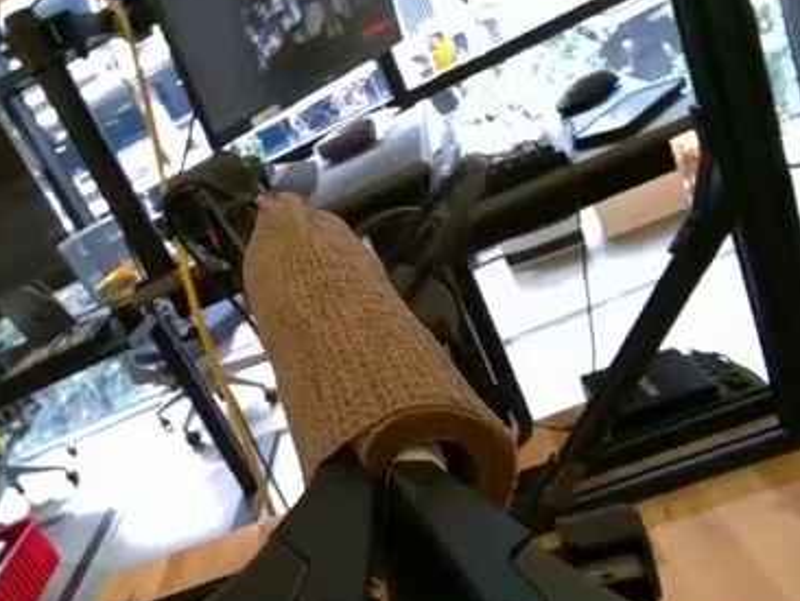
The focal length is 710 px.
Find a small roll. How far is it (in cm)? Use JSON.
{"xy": [377, 394], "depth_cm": 10.7}
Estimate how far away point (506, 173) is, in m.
0.923
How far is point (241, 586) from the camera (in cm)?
6.4
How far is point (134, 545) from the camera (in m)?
2.678
